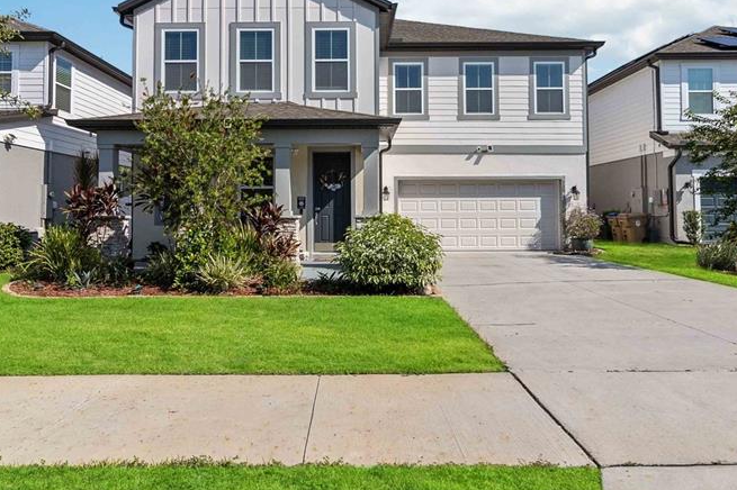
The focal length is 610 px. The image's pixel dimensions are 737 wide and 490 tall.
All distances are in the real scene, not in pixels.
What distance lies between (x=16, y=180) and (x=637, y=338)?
1466cm

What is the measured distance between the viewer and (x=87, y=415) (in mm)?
4681

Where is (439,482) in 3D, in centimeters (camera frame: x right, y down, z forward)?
(39, 133, 356)

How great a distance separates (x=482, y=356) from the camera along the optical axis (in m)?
6.40

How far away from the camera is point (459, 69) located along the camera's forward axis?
1779 centimetres

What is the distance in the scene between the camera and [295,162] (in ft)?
51.1

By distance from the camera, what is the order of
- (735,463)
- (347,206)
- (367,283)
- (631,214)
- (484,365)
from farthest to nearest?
(631,214) → (347,206) → (367,283) → (484,365) → (735,463)

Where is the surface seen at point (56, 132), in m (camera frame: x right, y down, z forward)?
(-8.68, -3.15, 16.63)

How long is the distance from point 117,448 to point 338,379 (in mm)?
2075

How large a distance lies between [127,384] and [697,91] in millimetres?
20327

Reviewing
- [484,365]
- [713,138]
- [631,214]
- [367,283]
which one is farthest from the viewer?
[631,214]

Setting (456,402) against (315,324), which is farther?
(315,324)

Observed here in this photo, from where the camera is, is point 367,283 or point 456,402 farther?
point 367,283

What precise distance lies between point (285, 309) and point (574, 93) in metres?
12.8

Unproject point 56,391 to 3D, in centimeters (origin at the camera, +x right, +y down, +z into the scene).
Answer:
(-266, 124, 526)

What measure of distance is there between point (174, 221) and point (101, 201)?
2.36 metres

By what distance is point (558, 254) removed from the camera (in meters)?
17.2

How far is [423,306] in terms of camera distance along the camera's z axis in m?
9.18

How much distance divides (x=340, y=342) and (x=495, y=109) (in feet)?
41.8

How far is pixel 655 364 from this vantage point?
20.4 ft

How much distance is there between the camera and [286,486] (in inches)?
138

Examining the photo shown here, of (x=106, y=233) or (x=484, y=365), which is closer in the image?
(x=484, y=365)

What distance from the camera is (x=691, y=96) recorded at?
65.4 ft
